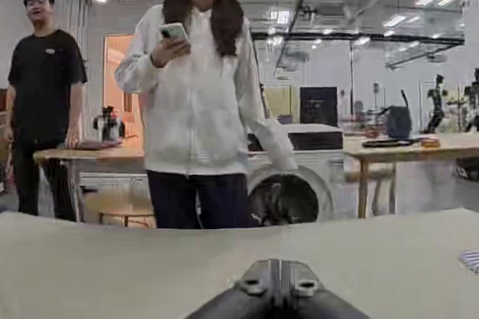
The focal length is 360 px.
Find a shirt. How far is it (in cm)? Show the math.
Position in the image: (200, 103)
Endpoints: (143, 116), (258, 76)
Size in the image = √((258 − 143)² + (116 − 76)²) = 122 px
Real size ≈ 43.7 cm
Depth = focal length × real size / size in the image = 360 × 43.7 / 122 = 129.0 cm
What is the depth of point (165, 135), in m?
1.202
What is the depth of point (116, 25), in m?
6.471
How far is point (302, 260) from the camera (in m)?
0.867
